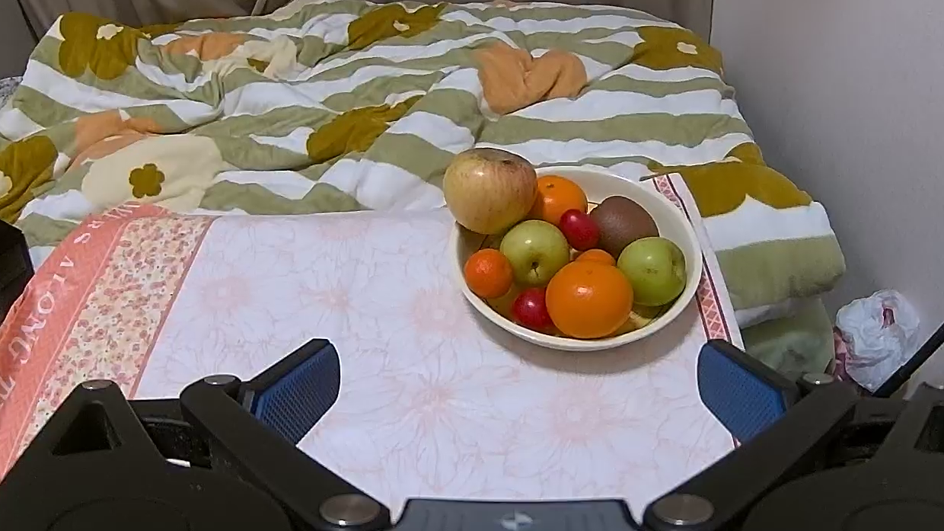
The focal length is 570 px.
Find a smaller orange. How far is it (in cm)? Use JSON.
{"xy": [487, 273], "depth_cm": 40.8}
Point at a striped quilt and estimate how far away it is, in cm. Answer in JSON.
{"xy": [335, 100], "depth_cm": 106.6}
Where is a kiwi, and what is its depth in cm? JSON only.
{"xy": [622, 221], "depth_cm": 46.4}
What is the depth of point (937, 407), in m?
0.070
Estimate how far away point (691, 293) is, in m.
0.411
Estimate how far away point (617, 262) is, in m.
0.432
